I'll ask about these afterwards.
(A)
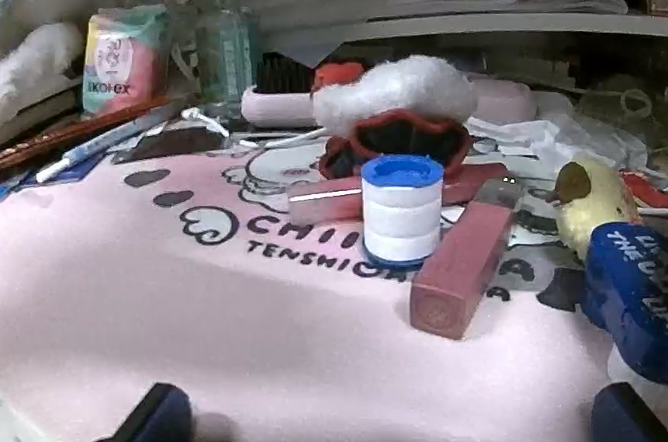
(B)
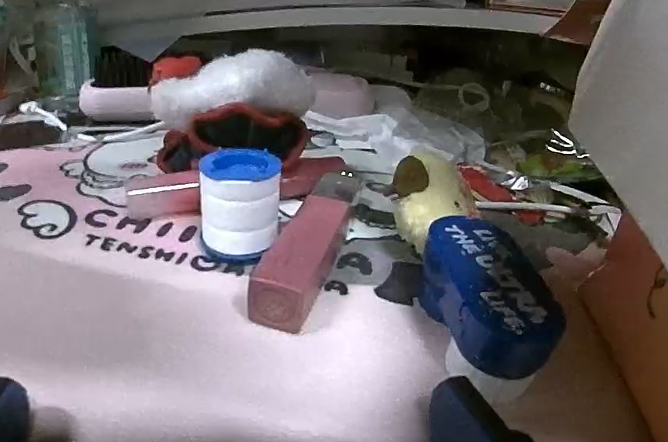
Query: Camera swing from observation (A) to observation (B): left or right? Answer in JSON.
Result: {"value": "right"}
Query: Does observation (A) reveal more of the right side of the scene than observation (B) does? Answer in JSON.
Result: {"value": "no"}
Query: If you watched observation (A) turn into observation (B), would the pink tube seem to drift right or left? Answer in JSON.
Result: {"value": "left"}
